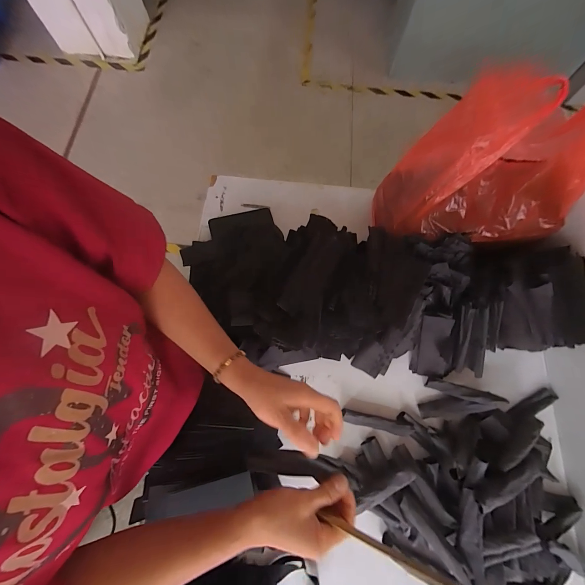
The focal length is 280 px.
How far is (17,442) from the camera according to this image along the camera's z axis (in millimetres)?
198

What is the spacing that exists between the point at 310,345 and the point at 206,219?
43.2 centimetres

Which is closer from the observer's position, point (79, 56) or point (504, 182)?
point (504, 182)

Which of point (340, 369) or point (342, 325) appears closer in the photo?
point (342, 325)

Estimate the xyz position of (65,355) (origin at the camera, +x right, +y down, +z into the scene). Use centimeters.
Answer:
(-18.2, 5.1, 22.4)

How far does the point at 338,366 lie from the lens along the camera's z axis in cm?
64.9

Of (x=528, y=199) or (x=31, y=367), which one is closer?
(x=31, y=367)

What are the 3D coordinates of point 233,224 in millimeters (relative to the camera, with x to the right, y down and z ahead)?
(-156, -179, 743)

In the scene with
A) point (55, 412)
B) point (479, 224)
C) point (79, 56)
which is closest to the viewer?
point (55, 412)

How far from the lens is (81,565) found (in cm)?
31.1

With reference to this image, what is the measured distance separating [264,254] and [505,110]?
1.612ft

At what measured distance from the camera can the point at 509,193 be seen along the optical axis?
56.7 centimetres

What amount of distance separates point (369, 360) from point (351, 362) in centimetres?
3.9

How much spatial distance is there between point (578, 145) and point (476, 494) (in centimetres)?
61.4

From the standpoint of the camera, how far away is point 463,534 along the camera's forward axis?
486 millimetres

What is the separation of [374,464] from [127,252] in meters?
0.60

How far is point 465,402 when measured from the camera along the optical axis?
59.9 centimetres

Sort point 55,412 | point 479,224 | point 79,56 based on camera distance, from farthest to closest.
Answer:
point 79,56 > point 479,224 > point 55,412

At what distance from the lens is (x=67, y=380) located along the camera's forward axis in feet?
0.73

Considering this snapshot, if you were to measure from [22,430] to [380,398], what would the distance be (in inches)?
23.57

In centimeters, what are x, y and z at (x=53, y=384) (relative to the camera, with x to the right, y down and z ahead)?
(-18.3, 7.0, 21.5)

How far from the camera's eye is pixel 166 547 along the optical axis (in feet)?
1.04

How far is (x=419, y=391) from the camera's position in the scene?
63.6 cm
